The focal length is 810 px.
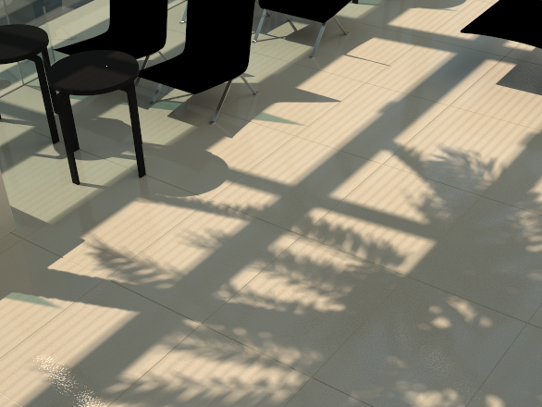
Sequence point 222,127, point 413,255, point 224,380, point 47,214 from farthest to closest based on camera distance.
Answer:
point 222,127, point 47,214, point 413,255, point 224,380

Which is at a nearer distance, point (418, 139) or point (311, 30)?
point (418, 139)

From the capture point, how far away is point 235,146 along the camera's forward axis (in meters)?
6.80

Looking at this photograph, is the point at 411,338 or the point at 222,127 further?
the point at 222,127

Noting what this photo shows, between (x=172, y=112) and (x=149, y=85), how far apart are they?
1.94 ft

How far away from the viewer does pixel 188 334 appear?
16.1 ft

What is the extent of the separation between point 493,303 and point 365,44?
3932 millimetres

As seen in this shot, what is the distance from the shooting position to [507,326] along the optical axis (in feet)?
16.2

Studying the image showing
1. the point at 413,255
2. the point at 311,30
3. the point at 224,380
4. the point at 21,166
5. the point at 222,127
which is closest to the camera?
the point at 224,380

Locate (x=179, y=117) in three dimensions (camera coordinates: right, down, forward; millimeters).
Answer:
(-792, -721, 7230)

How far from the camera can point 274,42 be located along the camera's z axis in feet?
27.9

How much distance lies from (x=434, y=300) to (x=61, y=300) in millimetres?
2400

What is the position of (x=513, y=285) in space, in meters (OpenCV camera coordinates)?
(1.55, 0.53, 5.26)

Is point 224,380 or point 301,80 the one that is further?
point 301,80

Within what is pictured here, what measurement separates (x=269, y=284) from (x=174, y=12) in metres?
4.76

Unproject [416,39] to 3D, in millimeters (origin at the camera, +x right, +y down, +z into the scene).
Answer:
(1409, -1554, 8455)

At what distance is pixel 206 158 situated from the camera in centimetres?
665

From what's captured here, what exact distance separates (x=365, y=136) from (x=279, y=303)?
222cm

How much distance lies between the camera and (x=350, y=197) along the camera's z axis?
614 cm

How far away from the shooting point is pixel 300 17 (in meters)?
8.21

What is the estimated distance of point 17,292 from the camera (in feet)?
17.3

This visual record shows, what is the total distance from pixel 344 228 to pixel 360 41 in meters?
3.17

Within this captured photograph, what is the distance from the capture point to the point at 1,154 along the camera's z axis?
22.3ft
